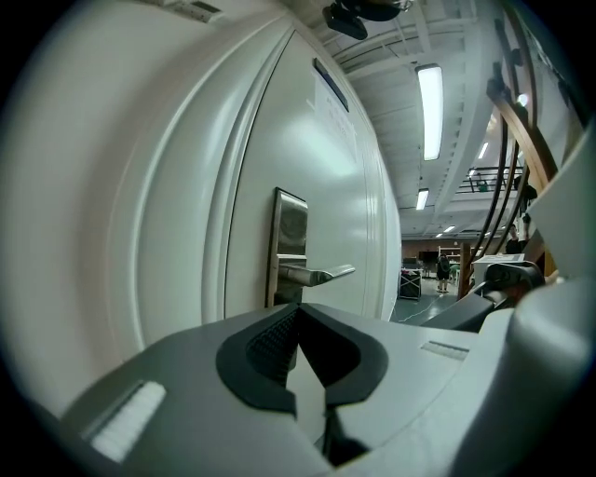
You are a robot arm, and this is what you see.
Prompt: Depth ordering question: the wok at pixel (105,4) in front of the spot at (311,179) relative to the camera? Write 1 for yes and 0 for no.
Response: I'd need a view that shows the wok, and this one doesn't.

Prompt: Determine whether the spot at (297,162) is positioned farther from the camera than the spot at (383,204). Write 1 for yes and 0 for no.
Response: 0

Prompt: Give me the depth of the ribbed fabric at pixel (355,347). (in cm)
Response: I can't see the ribbed fabric here.

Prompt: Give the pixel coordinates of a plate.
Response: (290,241)

